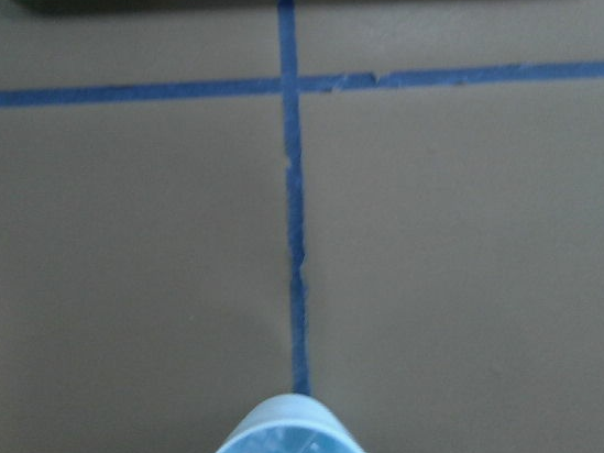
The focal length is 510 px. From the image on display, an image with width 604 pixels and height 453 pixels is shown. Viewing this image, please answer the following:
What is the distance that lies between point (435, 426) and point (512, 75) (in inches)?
7.96

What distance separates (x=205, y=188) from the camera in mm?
285

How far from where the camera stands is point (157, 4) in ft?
0.956

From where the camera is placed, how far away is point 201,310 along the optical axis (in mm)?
281

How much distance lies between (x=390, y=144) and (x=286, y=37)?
3.38 inches

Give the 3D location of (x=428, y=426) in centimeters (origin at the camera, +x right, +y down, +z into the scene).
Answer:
(6.9, 10.9, 28.0)

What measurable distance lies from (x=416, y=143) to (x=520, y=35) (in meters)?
0.089

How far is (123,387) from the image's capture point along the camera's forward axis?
0.910ft

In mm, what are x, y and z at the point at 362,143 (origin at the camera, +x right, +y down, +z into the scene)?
(34, -47, 289)

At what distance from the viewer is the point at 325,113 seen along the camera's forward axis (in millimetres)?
289

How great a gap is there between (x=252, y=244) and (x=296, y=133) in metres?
0.068

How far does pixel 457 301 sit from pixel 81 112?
9.32 inches

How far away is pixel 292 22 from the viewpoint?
292 mm

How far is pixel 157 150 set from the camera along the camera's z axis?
0.286 m

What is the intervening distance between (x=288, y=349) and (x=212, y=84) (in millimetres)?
156

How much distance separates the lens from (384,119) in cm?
29.0

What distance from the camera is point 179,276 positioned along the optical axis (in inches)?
11.10

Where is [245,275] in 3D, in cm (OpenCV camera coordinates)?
(-3.1, 2.7, 28.3)
